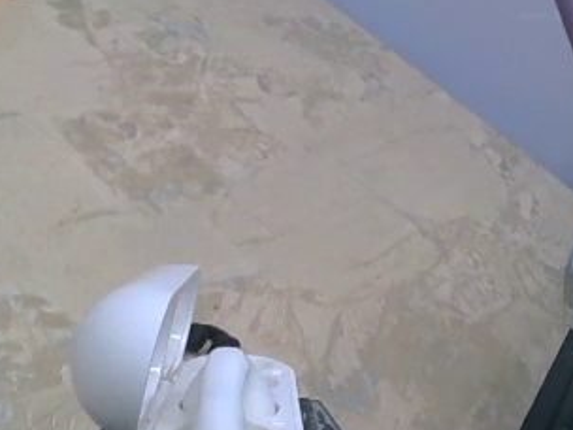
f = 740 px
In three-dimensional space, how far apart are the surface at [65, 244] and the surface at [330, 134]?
9.6 inches.
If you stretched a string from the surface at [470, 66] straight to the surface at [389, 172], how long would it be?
9.3 inches.
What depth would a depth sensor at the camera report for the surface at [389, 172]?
20.9 inches.
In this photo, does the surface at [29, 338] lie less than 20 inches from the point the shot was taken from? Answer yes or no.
Yes.
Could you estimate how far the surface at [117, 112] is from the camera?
17.2 inches.
